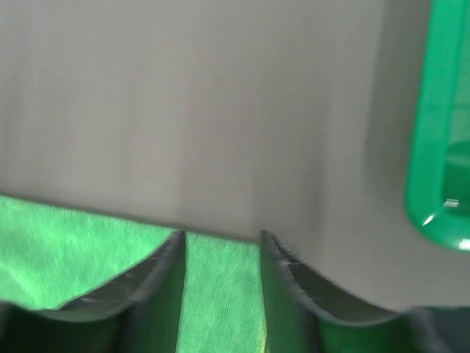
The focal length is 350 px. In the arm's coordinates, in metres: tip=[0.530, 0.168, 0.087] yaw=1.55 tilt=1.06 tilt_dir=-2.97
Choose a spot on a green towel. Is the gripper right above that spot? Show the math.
Green towel: pixel (28, 254)
Where the gripper would land: (258, 240)
Error right in the picture ≈ -0.179 m
Error up in the picture ≈ -0.010 m
Picture right, in the arm's axes = (cos(yaw), sin(yaw)) = (cos(1.55), sin(1.55)) = (0.021, 1.000)
Picture up, in the arm's axes = (-sin(yaw), cos(yaw)) = (-1.000, 0.021)
Move = error right × picture right + error up × picture up = -0.179 × (0.021, 1.000) + (-0.010) × (-1.000, 0.021) = (0.006, -0.179) m
Target = tip + move = (0.530, 0.168) + (0.006, -0.179) = (0.536, -0.011) m
Length of the move = √(0.006² + (-0.179)²) = 0.179 m
Lined up (within 0.02 m)? 0.179 ≥ 0.02, so no
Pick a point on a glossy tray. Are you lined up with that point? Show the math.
Glossy tray: pixel (459, 188)
Where the gripper would land: (258, 240)
Error right in the picture ≈ 0.106 m
Error up in the picture ≈ 0.025 m
Picture right, in the arm's axes = (cos(yaw), sin(yaw)) = (cos(1.55), sin(1.55)) = (0.021, 1.000)
Picture up, in the arm's axes = (-sin(yaw), cos(yaw)) = (-1.000, 0.021)
Move = error right × picture right + error up × picture up = 0.106 × (0.021, 1.000) + 0.025 × (-1.000, 0.021) = (-0.023, 0.107) m
Target = tip + move = (0.530, 0.168) + (-0.023, 0.107) = (0.507, 0.275) m
Length of the move = √((-0.023)² + 0.107²) = 0.109 m
Lined up (within 0.02 m)? 0.109 ≥ 0.02, so no
